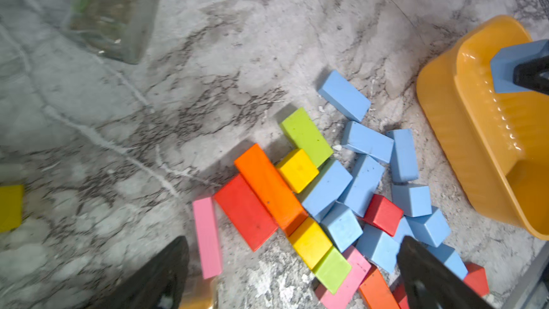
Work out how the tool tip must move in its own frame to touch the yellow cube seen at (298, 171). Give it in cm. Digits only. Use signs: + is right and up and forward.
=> [0.9, -4.0, 9.9]
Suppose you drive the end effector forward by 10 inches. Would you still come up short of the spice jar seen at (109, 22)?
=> no
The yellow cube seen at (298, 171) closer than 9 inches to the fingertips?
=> yes
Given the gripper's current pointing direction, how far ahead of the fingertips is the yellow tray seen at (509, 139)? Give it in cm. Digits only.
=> 22.0
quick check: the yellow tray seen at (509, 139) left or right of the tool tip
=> right
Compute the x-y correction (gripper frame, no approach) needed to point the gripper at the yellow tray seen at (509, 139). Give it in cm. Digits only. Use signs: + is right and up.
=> [34.0, -7.8]
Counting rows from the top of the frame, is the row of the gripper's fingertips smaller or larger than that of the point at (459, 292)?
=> smaller
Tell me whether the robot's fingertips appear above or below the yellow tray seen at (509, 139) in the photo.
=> below
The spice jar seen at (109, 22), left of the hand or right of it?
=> left
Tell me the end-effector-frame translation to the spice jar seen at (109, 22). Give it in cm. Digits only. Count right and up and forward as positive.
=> [-13.8, 8.1, 11.6]
